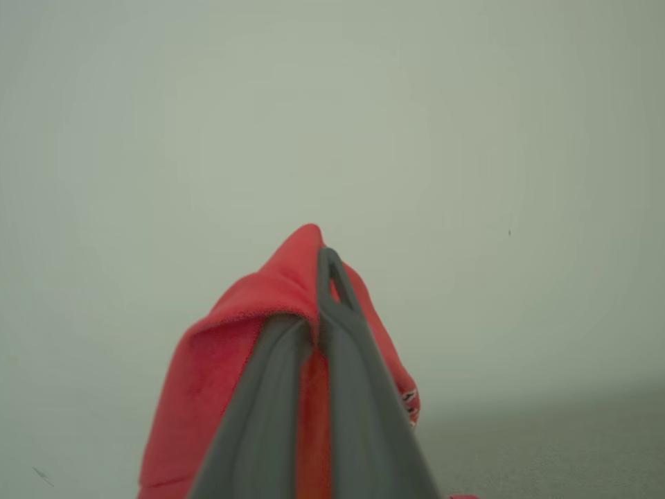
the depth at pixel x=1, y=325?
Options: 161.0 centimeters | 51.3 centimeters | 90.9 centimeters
51.3 centimeters

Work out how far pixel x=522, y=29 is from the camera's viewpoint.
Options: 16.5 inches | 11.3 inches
16.5 inches

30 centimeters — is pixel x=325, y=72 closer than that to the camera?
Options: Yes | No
No

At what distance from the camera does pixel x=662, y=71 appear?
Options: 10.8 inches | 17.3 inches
17.3 inches

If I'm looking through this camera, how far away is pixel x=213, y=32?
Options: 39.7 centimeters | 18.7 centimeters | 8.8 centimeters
39.7 centimeters

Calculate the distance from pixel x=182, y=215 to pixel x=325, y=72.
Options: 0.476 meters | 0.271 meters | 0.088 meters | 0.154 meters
0.271 meters

